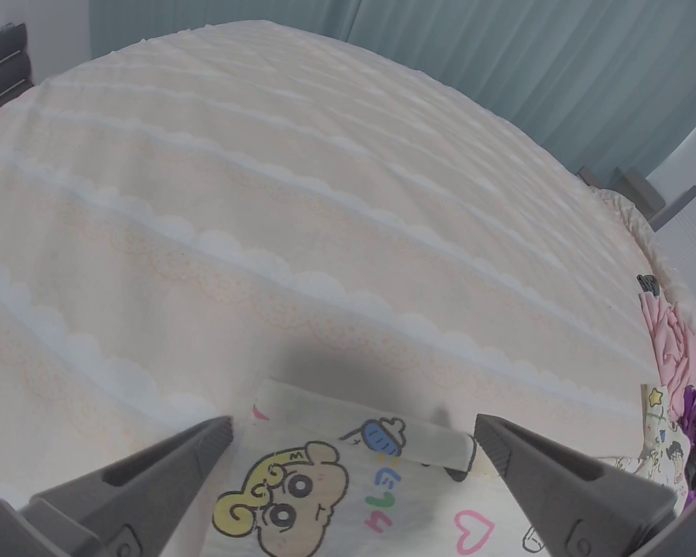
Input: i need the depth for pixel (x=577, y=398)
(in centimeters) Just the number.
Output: 14.5
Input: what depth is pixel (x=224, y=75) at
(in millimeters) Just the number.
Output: 260
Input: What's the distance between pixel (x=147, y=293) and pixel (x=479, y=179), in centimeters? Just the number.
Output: 34.1
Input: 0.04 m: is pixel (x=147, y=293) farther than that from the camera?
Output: Yes.
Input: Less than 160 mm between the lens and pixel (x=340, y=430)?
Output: Yes.
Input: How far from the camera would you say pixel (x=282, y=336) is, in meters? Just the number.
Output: 0.109
